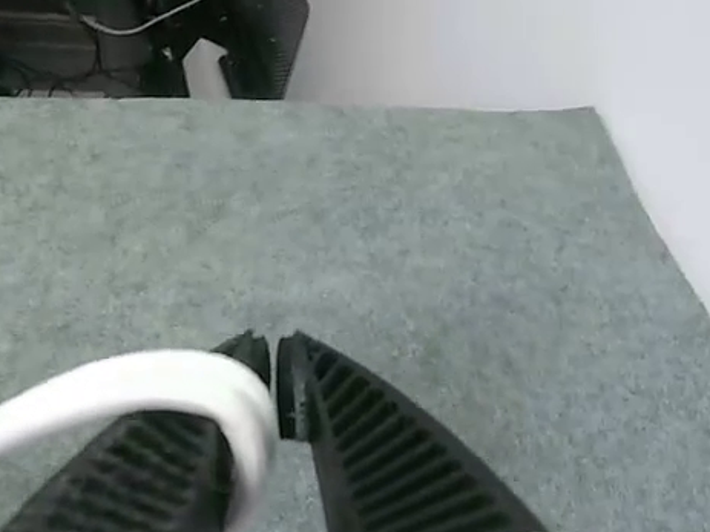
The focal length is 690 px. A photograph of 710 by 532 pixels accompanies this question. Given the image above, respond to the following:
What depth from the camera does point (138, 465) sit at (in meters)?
0.098

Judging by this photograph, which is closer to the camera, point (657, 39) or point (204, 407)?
point (204, 407)

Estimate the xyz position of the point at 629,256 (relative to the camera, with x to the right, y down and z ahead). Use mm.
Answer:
(174, -6, 448)

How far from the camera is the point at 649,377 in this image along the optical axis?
401mm

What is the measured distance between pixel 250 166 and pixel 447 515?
1.086 ft

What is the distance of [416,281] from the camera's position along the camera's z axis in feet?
1.286

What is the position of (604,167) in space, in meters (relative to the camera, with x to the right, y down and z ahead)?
(0.172, -0.068, 0.486)

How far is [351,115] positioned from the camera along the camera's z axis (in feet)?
1.448

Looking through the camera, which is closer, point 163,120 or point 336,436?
point 336,436

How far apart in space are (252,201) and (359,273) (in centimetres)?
7.3

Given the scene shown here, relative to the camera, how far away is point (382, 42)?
0.818m

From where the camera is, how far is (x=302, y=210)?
15.57 inches

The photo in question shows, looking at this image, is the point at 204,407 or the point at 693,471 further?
the point at 693,471

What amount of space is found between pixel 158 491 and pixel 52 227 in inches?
11.41

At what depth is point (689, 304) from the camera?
442 millimetres

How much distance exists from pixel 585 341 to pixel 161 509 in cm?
34.9

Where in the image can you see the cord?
[82, 405]

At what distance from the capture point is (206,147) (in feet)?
1.316
